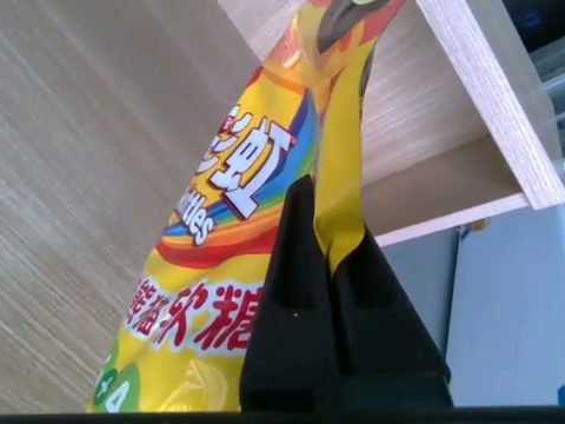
### Work out how far the surface at (97, 355) is from the camera's viewpoint. Reply in plain English.
The camera sees the surface at (97, 355) at a depth of 27.8 cm.

### Say the depth of the surface at (241, 72). Reply in plain English.
Seen from the camera, the surface at (241, 72) lies at a depth of 47.1 cm.

### The surface at (133, 276) and the surface at (97, 355): distance? Reply in plain English.
A string stretched from the surface at (133, 276) to the surface at (97, 355) would measure 6.3 cm.

### depth from camera for the surface at (120, 306)
Reply in plain English.
By my estimate, the surface at (120, 306) is 29.8 cm from the camera.

### what is distance of the surface at (133, 276) to the camera
Reply in plain English.
Seen from the camera, the surface at (133, 276) lies at a depth of 31.2 cm.

### what's the real distance the surface at (241, 72) to the surface at (120, 306)
Reply in plain English.
Between the surface at (241, 72) and the surface at (120, 306), the distance is 30.9 cm.

